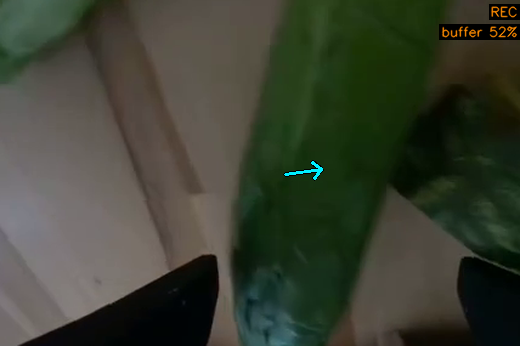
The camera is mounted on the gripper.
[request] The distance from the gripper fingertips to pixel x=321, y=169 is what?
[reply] 40 millimetres
